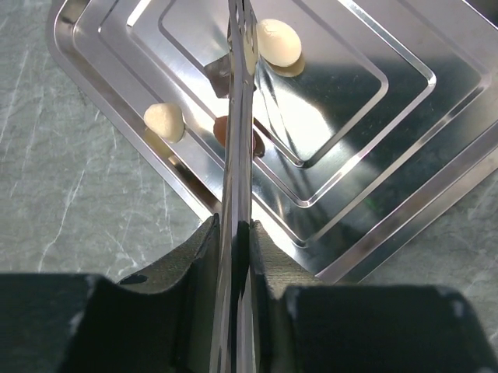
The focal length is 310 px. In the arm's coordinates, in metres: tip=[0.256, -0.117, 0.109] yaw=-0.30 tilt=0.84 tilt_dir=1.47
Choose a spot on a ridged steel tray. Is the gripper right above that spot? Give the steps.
Ridged steel tray: pixel (379, 136)
Where the gripper would land: (268, 203)
Error right in the image ≈ 0.081 m
Error up in the image ≈ 0.052 m
Image right, in the arm's axes = (cos(yaw), sin(yaw)) = (cos(-0.30), sin(-0.30)) = (0.955, -0.296)
Image up, in the arm's axes = (-sin(yaw), cos(yaw)) = (0.296, 0.955)
Move = error right × image right + error up × image up = 0.081 × (0.955, -0.296) + 0.052 × (0.296, 0.955) = (0.093, 0.026) m
New position = tip + move = (0.256, -0.117) + (0.093, 0.026) = (0.349, -0.091) m
Length of the move = √(0.093² + 0.026²) = 0.097 m
Lined up (within 0.02 m)? 0.097 ≥ 0.02, so no
